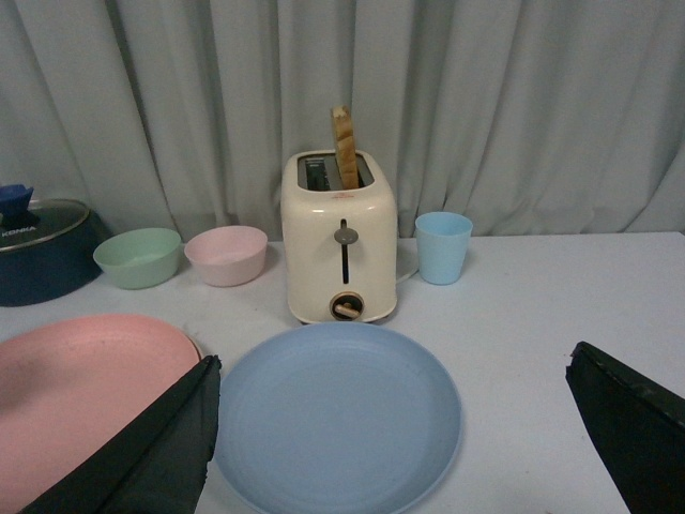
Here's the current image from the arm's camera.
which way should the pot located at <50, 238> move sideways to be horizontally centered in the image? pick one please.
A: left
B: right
B

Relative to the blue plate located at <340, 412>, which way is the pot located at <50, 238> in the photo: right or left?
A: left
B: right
A

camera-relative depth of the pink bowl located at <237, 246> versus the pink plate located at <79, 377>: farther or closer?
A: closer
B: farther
B

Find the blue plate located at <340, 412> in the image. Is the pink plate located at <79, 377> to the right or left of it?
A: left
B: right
A

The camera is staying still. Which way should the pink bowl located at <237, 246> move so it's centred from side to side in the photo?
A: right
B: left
A

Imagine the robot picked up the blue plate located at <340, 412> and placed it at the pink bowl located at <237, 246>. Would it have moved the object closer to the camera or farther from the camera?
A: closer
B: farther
B

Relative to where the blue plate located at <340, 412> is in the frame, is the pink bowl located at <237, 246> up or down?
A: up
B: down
A

